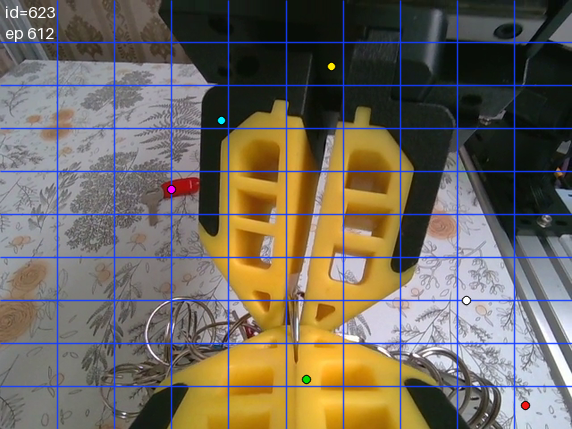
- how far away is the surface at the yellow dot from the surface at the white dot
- around 0.272 meters
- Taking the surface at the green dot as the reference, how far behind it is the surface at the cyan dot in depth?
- around 0.025 meters
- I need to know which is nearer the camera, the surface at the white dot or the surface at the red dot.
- the surface at the red dot
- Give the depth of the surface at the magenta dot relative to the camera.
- around 0.381 meters
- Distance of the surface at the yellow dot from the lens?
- around 0.095 meters
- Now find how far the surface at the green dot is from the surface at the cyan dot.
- around 0.064 meters
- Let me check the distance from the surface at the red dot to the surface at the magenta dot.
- around 0.365 meters
